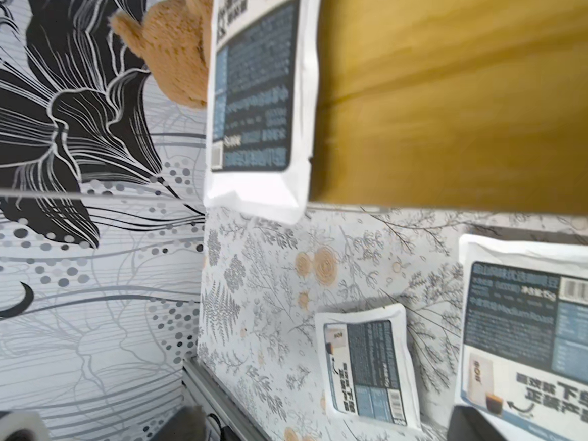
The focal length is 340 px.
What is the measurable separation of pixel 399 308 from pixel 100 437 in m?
0.672

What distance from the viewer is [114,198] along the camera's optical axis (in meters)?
0.638

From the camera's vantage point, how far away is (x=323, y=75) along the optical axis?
4.78 inches

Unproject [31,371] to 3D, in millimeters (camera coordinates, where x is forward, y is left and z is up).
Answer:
(595, 428, -232)

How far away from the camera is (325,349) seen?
0.349 metres

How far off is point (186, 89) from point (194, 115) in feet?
0.829

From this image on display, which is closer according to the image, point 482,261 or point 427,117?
point 427,117

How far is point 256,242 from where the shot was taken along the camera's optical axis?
1.621 ft

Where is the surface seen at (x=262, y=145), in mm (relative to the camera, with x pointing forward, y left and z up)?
(133, 11, 27)

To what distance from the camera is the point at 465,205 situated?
3.02 inches

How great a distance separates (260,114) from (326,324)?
261 mm

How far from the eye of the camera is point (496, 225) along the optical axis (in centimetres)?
22.2

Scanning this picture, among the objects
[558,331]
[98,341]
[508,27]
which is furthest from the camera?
[98,341]

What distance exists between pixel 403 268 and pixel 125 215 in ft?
1.780

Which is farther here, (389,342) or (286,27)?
(389,342)

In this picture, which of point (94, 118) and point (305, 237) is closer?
point (305, 237)

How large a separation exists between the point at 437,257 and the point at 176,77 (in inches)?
14.76

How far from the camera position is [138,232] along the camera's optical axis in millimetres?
664

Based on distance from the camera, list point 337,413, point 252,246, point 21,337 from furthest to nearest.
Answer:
point 21,337 > point 252,246 > point 337,413

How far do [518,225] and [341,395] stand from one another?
0.219m

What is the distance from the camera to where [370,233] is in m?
0.316

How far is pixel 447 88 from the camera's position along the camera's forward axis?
0.081 metres

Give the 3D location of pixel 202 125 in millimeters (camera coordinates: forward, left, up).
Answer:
(712, 180, 177)
